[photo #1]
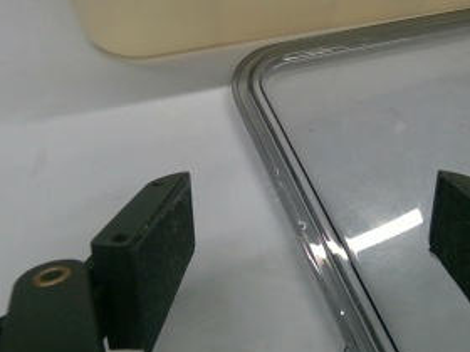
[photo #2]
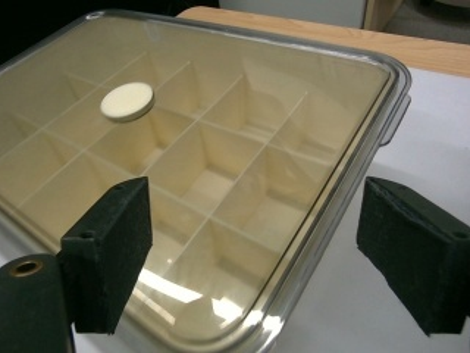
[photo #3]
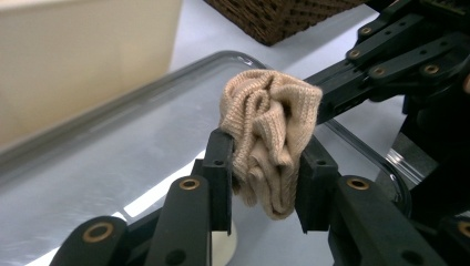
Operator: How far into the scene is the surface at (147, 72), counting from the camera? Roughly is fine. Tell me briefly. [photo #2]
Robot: 318mm.
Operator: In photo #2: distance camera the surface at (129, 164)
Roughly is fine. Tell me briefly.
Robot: It's about 265mm away.
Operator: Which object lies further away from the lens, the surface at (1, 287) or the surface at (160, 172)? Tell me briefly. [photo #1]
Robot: That's the surface at (160, 172).
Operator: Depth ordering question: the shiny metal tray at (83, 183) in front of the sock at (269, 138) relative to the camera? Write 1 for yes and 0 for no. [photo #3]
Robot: 0
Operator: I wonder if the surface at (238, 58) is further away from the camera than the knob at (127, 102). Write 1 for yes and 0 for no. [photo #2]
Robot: 1
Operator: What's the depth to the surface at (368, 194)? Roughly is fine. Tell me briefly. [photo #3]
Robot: Around 64mm.
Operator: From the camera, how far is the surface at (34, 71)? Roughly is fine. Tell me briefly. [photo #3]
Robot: The surface at (34, 71) sits about 109mm away.
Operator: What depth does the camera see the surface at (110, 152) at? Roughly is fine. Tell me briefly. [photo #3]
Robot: About 144mm from the camera.
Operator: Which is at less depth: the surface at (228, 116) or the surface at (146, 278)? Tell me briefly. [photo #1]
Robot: The nearer one is the surface at (146, 278).
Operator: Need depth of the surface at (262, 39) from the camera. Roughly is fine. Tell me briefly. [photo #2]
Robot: Roughly 237mm.
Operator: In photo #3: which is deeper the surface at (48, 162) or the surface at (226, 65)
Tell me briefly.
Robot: That would be the surface at (226, 65).
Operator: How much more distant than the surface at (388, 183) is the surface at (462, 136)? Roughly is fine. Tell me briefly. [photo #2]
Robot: About 164mm.
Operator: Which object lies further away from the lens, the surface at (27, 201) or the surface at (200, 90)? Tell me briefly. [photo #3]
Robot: I'd go with the surface at (200, 90).
